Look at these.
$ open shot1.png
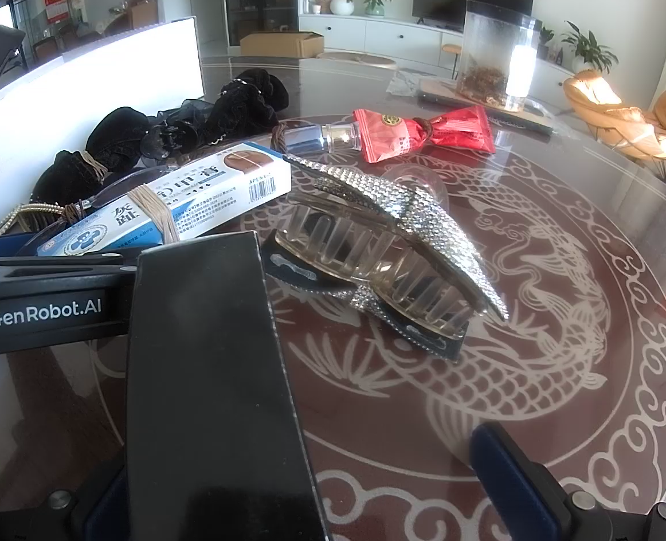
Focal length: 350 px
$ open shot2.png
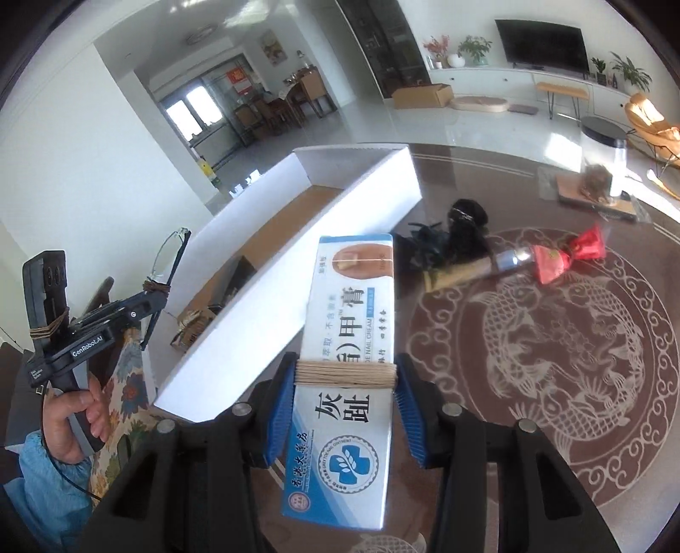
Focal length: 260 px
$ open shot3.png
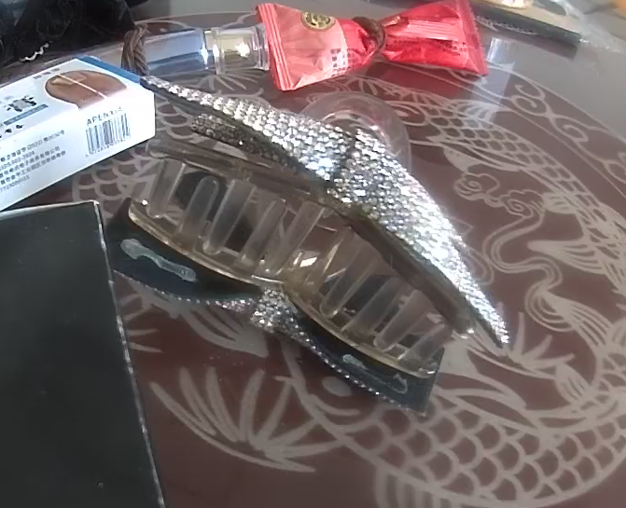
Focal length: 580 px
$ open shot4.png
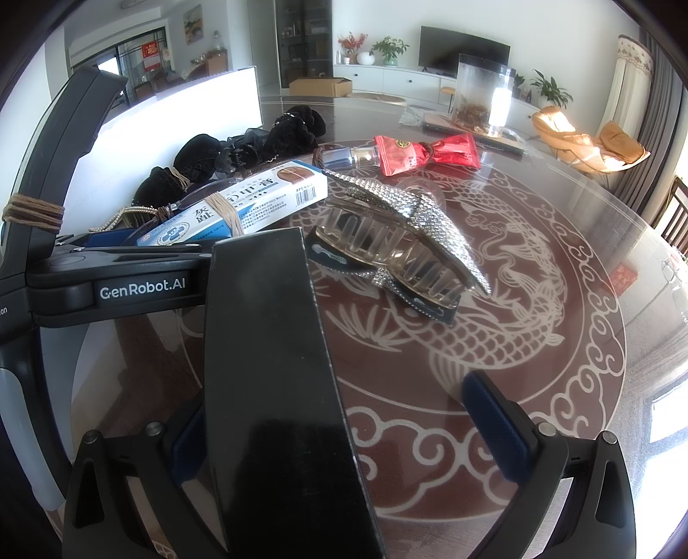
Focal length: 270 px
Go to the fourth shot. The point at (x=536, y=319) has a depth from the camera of 13.4 cm.
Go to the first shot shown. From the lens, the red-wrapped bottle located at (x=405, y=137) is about 24.0 cm away.
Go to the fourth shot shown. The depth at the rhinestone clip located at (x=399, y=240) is 12.3 cm.
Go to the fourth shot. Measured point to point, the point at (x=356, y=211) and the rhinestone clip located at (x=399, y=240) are 2.5 cm apart.
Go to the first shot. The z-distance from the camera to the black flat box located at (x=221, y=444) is 6.6 cm.
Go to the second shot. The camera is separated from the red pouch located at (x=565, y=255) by 22.4 cm.
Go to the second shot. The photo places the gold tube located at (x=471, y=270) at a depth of 28.6 cm.
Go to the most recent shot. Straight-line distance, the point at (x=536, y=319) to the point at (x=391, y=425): 11.0 cm.
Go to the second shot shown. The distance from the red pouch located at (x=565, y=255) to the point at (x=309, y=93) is 427.5 cm.
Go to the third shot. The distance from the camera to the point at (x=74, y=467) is 7.0 cm.
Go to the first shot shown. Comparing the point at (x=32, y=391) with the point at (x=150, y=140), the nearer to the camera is the point at (x=32, y=391).
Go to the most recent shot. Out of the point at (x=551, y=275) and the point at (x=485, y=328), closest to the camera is the point at (x=485, y=328).
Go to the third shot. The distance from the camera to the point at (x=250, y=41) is 24.3 cm.
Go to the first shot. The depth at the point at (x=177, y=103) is 32.5 cm.
